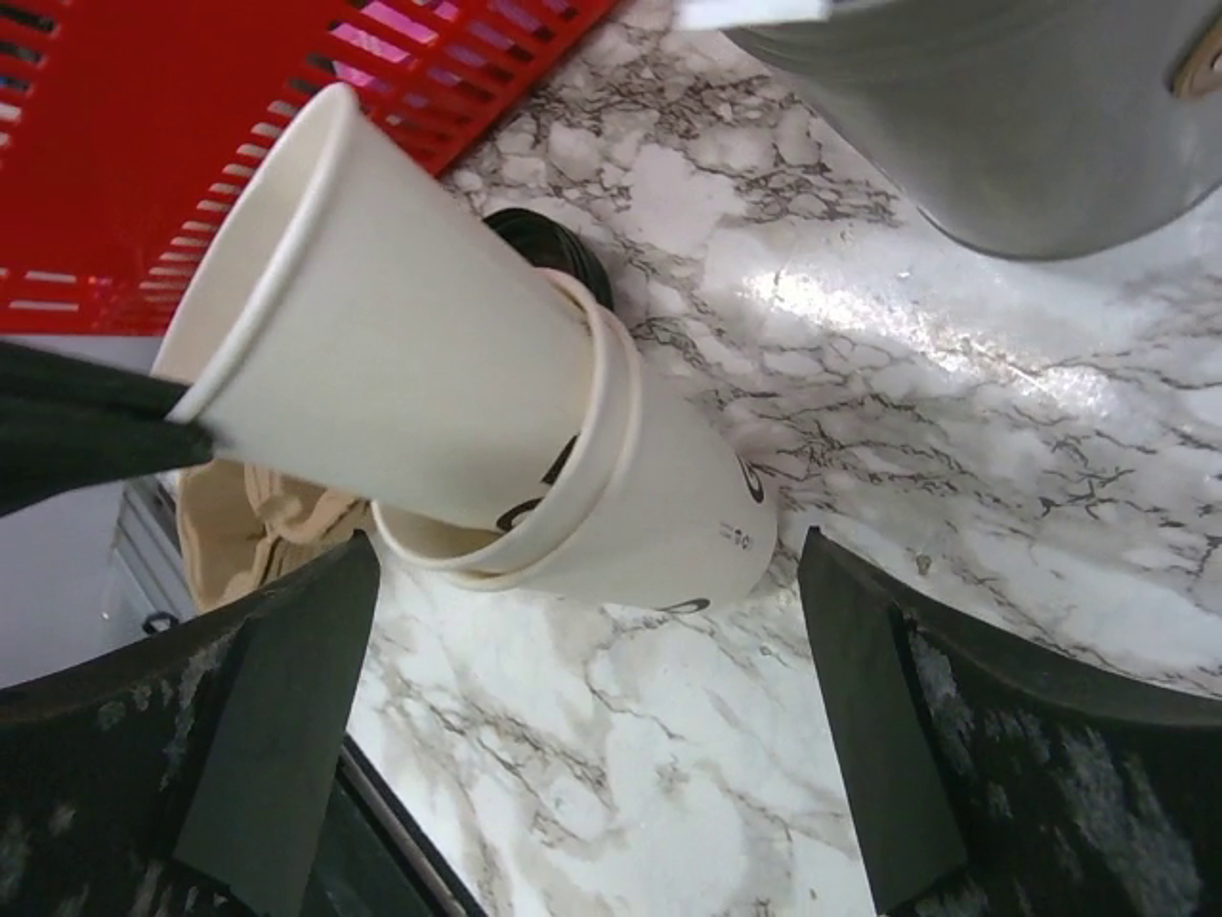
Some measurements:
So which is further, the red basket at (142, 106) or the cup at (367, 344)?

red basket

